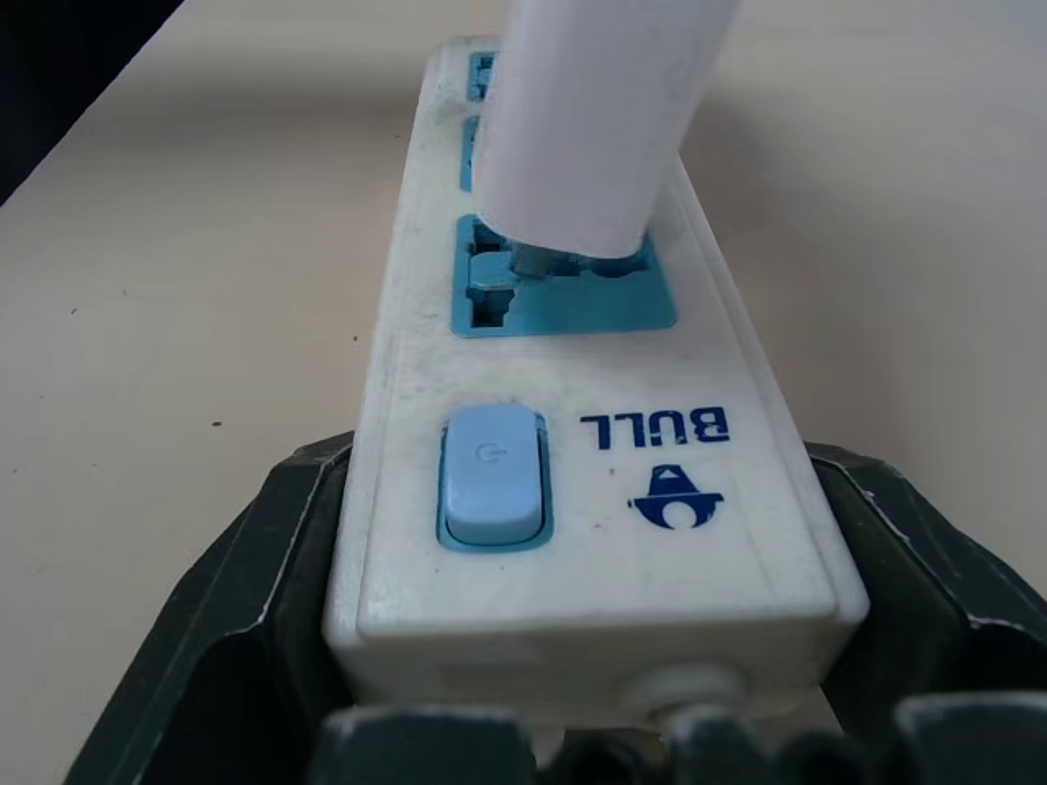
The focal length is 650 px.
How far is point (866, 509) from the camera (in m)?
0.068
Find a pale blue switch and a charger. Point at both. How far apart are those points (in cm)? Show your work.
Pale blue switch: at (491, 475), depth ≈ 6.9 cm
Charger: at (599, 115), depth ≈ 6.9 cm
Gap across the image ≈ 4.0 cm
Depth gap = 6.9 - 6.9 = 0.0 cm
Total distance = √(gap across the image² + depth gap²) = √(4.0² + 0.0²) = 4.0 cm
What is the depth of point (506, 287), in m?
0.092
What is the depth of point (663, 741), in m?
0.067
